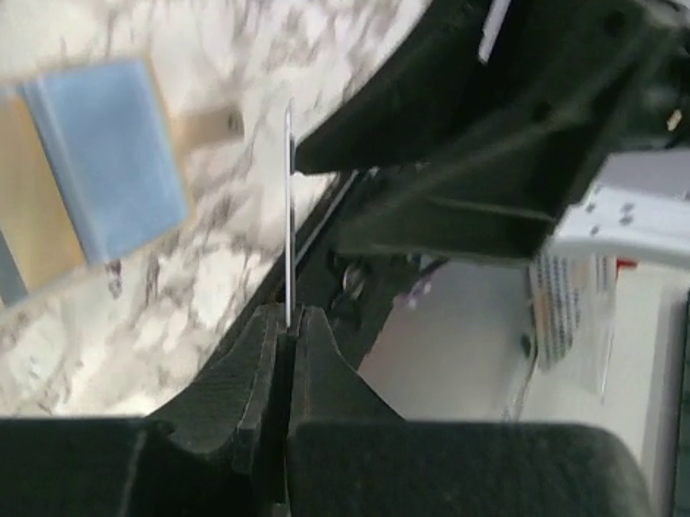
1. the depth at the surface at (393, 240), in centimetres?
22 centimetres.
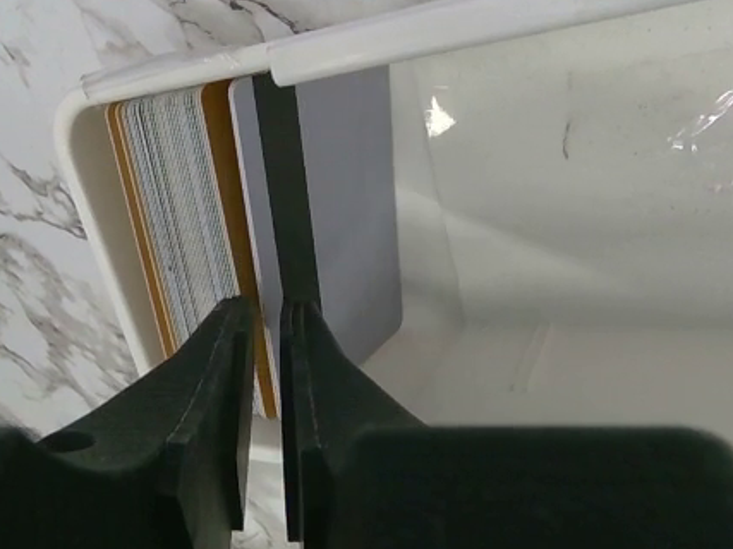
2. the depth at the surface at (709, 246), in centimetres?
16 centimetres.
